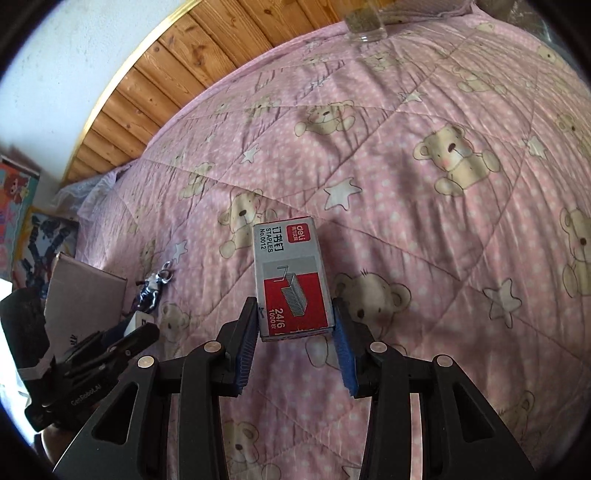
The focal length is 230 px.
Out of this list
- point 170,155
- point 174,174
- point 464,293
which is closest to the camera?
point 464,293

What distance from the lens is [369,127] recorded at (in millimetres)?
162

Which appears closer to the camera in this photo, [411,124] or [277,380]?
[277,380]

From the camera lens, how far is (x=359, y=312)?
0.12 m

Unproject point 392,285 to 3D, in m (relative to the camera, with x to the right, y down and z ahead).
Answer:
(0.053, 0.022, 0.112)

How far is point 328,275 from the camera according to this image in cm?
13.3

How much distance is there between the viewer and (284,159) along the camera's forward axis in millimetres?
193

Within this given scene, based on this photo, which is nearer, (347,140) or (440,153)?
(440,153)

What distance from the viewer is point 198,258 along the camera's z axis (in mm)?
199

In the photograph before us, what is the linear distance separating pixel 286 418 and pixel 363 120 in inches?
8.96

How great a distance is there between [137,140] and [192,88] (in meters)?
0.25

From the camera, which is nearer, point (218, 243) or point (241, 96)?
point (218, 243)

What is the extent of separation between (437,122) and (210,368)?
208 mm

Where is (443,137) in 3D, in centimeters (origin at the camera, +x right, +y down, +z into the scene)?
(11.0, -7.8, 12.6)

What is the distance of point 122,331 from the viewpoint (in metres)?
0.17

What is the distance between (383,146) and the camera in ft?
0.49

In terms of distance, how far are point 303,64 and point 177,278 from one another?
346mm

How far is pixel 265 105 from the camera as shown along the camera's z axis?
262mm

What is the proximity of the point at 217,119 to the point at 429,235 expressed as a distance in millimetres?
352

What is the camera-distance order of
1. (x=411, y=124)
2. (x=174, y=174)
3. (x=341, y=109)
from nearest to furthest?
(x=411, y=124), (x=341, y=109), (x=174, y=174)

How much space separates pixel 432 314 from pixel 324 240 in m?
0.08

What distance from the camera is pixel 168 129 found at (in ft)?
1.54

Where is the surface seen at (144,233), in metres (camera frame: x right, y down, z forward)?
(-0.225, -0.018, 0.293)
